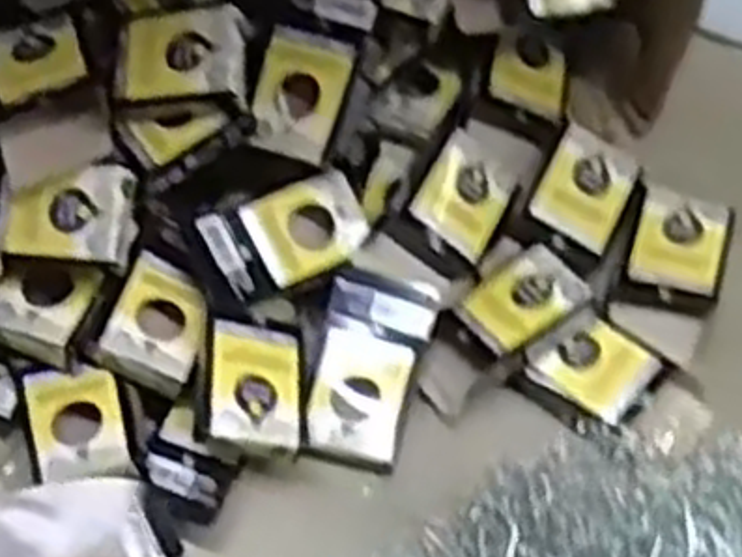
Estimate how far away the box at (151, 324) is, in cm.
66.5
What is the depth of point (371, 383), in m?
0.665
